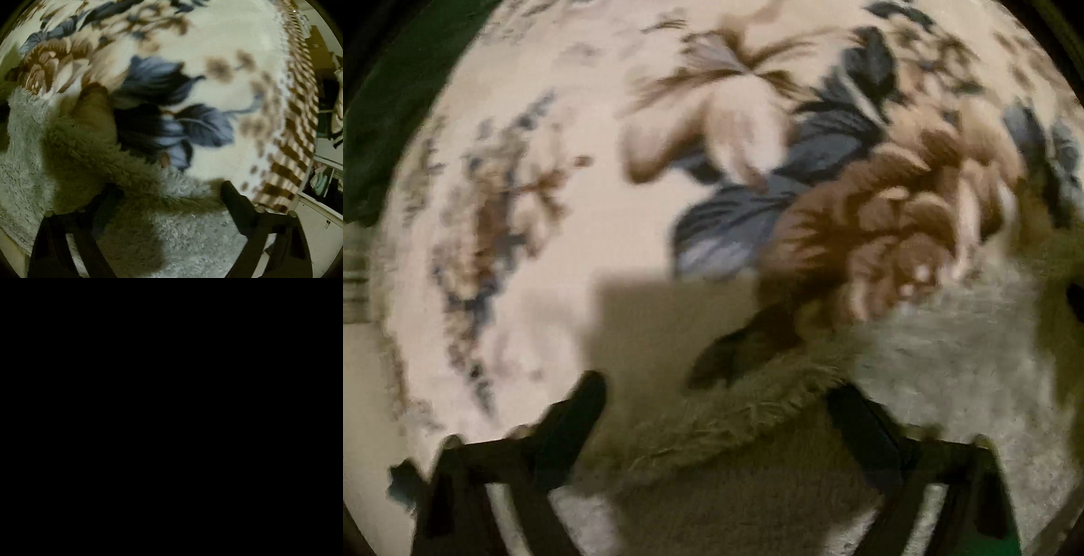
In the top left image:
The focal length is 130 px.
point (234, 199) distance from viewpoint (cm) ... 8
